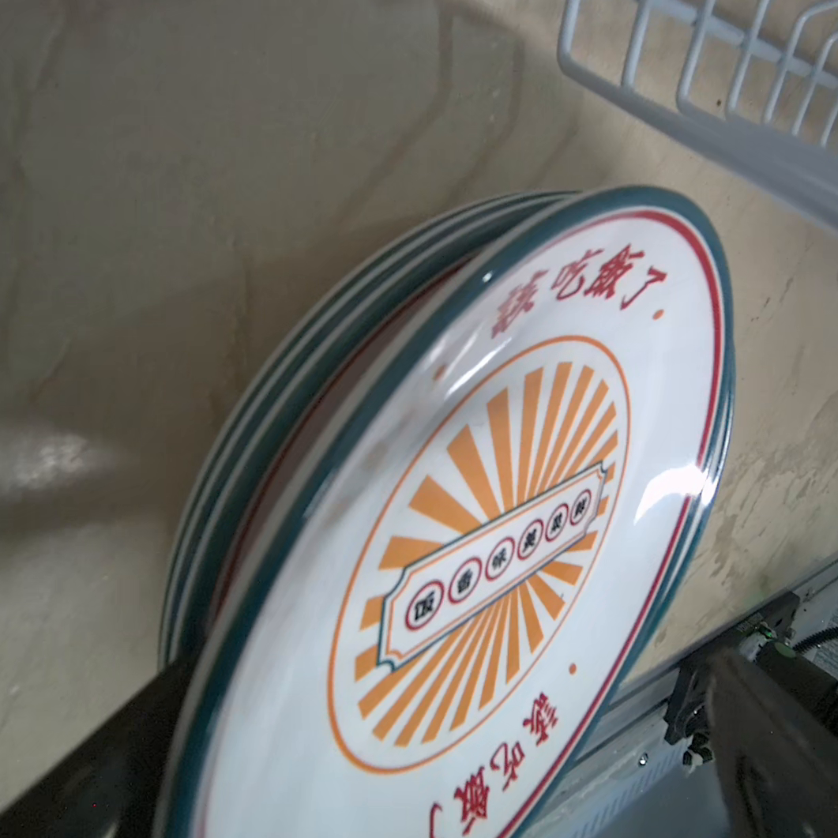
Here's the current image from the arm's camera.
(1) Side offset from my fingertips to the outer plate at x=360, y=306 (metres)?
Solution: My estimate is 0.018 m left.
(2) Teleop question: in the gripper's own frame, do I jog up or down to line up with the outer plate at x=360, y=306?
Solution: The gripper should go up.
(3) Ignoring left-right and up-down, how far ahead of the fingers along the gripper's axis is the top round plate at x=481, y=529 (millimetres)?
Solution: Roughly 50 mm ahead of the tips.
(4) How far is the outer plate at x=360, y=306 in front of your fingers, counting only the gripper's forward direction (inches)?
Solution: Still 1.3 in.
